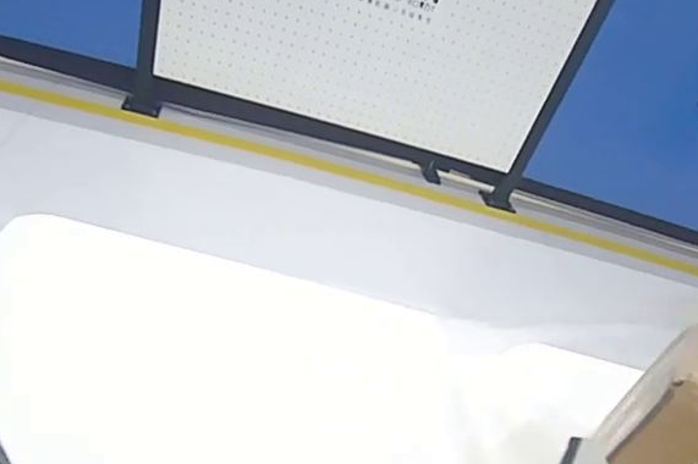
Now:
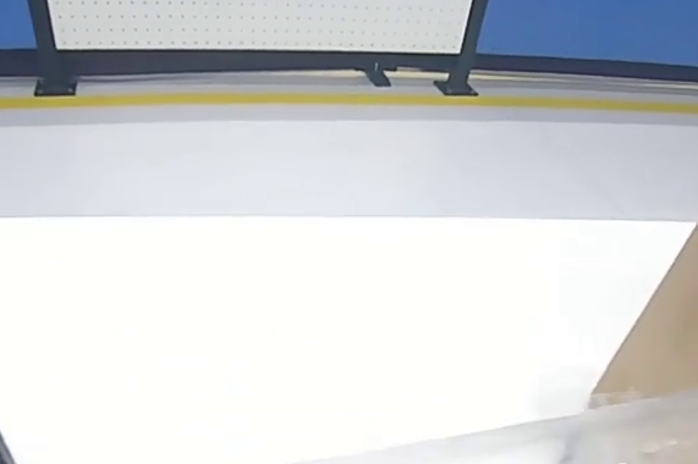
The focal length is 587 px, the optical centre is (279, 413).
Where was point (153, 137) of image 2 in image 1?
[219, 174]
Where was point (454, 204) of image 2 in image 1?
[472, 305]
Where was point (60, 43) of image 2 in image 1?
[158, 70]
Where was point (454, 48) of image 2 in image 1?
[503, 166]
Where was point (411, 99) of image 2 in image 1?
[456, 201]
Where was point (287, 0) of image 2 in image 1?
[368, 88]
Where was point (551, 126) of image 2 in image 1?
[573, 257]
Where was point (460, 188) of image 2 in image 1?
[480, 292]
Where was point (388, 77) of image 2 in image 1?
[439, 177]
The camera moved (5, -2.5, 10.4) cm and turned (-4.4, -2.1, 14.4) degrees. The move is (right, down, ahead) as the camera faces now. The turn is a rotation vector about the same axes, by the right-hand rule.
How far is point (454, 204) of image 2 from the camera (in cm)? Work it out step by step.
In image 1: (472, 305)
Lens distortion: small
Without the rotation = (472, 305) rotated by (4.4, 2.1, -14.4) degrees = (460, 207)
Parallax in x = 460 - 454 = 6 px, too small to triangulate
Estimated depth ~ 167.6 cm
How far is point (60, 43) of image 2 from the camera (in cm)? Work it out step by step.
In image 1: (158, 70)
Lens distortion: too large to triangulate
Estimated depth ~ 191.9 cm
